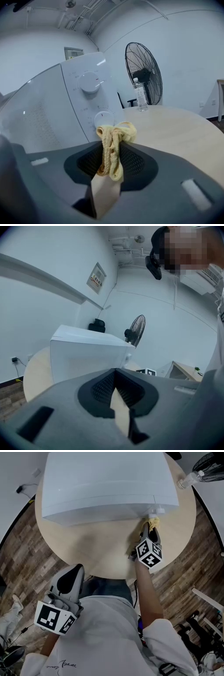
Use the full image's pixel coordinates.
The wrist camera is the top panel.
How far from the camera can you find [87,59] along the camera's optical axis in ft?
0.365

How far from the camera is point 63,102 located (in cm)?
11.2

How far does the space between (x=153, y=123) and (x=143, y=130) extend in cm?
5.5

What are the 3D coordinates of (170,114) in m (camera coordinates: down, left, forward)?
(0.013, -0.263, 0.241)

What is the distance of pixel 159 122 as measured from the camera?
0.226 meters

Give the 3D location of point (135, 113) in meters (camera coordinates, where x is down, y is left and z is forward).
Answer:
(0.011, -0.156, 0.428)

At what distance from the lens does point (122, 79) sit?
133.7 centimetres

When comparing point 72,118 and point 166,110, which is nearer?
point 72,118

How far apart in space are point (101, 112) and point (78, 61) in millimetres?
115

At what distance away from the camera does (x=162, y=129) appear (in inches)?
7.24

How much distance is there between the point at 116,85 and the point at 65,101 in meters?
1.480

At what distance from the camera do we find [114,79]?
142.9cm

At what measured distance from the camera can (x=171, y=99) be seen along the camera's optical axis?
0.908 meters

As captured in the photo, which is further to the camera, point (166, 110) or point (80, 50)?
point (80, 50)

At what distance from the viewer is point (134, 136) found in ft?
0.357

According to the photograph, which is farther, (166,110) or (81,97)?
(166,110)

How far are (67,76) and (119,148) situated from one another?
162mm
